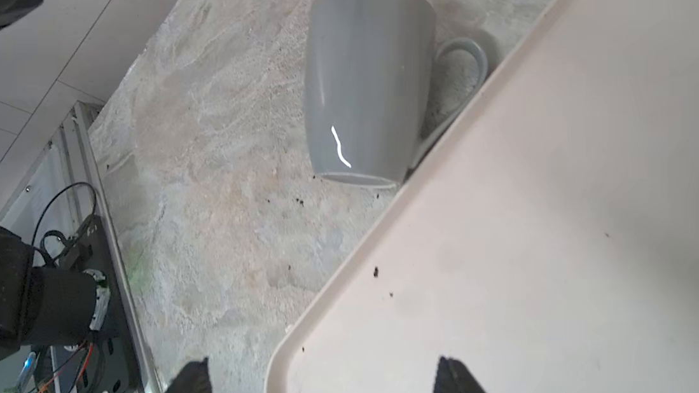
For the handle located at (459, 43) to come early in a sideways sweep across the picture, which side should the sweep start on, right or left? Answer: right
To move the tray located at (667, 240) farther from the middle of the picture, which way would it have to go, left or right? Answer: right
